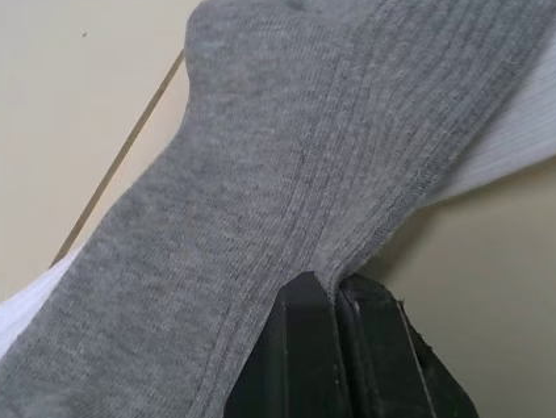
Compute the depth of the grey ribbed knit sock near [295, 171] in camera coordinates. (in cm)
It's 10.6 cm away.

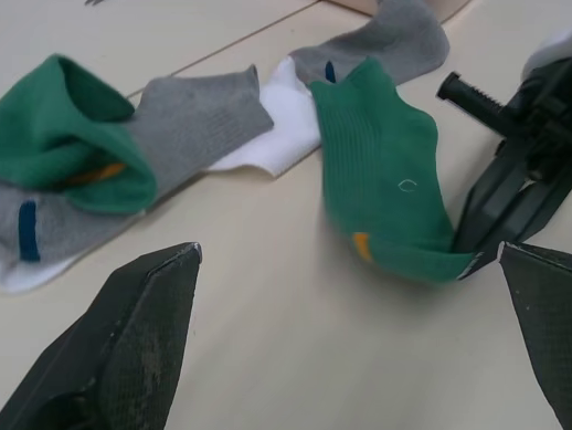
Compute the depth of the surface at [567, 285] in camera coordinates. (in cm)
It's 7.1 cm away.

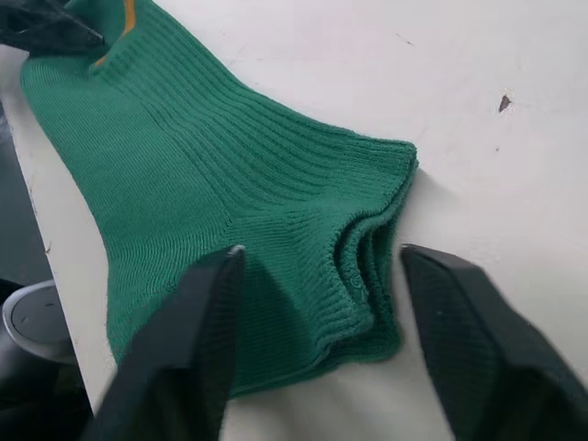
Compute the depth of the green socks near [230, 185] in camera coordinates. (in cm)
It's 11.8 cm away.

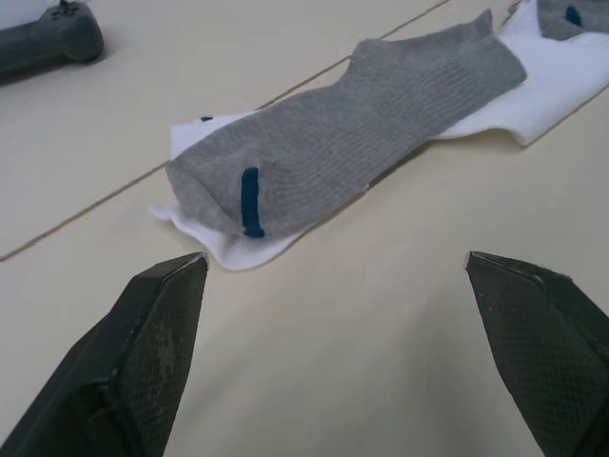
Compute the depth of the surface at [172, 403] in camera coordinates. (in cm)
It's 7.4 cm away.

